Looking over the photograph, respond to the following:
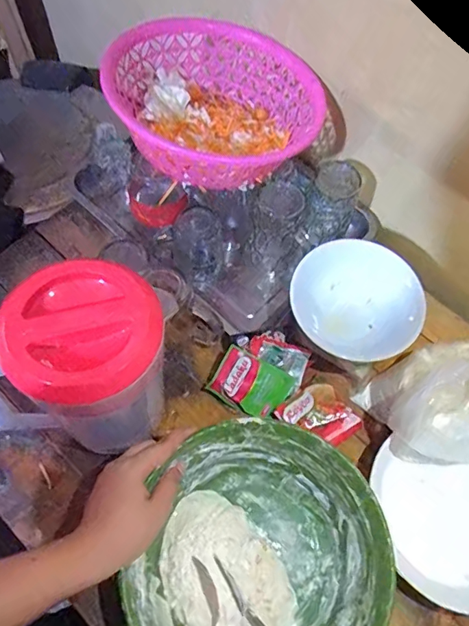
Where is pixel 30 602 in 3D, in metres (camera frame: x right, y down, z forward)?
(-0.153, 0.216, 0.354)

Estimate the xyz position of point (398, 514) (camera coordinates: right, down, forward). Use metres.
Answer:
(0.192, 0.236, 0.554)

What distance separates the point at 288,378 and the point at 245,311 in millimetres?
116

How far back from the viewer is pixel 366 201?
2.309ft

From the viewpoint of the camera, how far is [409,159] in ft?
2.029

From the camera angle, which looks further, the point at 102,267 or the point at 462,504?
the point at 462,504

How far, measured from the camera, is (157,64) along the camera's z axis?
643 millimetres

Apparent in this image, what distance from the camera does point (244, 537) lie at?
0.486 m

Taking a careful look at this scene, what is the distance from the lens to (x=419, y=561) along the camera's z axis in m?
0.533

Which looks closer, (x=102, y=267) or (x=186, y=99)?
(x=102, y=267)

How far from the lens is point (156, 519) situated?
42.1 centimetres

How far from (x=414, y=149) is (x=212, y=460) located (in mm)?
455

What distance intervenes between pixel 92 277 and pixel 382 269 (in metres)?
0.362

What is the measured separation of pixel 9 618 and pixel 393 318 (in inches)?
18.45

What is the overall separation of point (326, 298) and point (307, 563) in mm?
296

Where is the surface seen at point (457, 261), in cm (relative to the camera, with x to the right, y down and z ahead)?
(31.3, -7.2, 66.5)

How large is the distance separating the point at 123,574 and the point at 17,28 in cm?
118.2

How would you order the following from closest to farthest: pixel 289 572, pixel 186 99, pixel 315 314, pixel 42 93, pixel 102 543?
1. pixel 102 543
2. pixel 289 572
3. pixel 315 314
4. pixel 186 99
5. pixel 42 93

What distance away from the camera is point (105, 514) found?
1.305ft

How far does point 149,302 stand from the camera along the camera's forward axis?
0.392 m

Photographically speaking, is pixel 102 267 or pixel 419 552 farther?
pixel 419 552

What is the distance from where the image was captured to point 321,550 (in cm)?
50.1

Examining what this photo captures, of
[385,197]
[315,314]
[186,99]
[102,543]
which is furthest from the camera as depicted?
[385,197]
